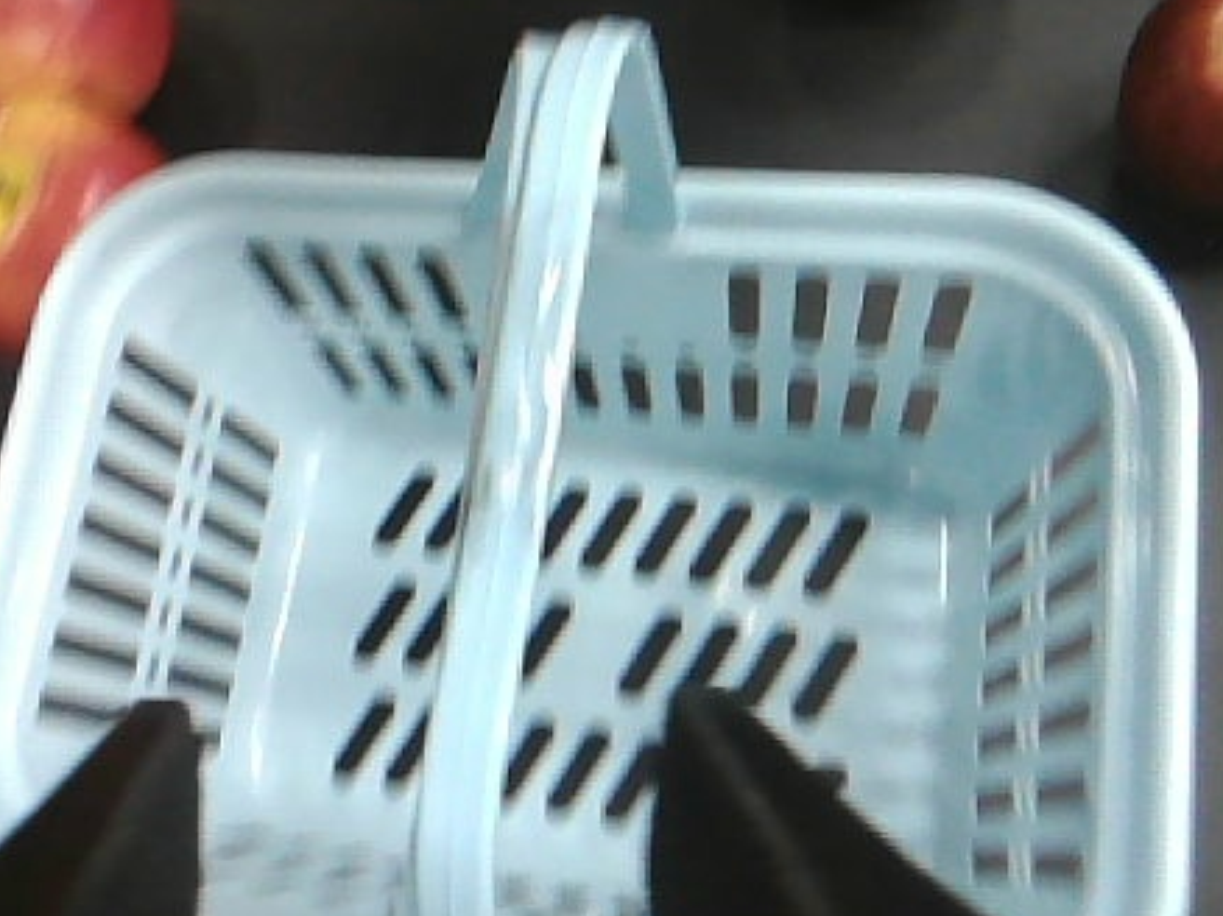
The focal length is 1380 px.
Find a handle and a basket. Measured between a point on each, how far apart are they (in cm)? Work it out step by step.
Handle: pixel (584, 85), depth ≈ 23.8 cm
Basket: pixel (411, 467), depth ≈ 49.4 cm
Gap across the image ≈ 7.7 cm
Depth gap = 49.4 - 23.8 = 25.6 cm
Distance = sqrt(gap across the image^2 + depth gap^2) = sqrt(7.7^2 + 25.6^2) = 26.7 cm
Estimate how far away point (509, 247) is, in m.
0.236
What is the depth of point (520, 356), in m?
0.230
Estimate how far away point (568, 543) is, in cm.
46.6
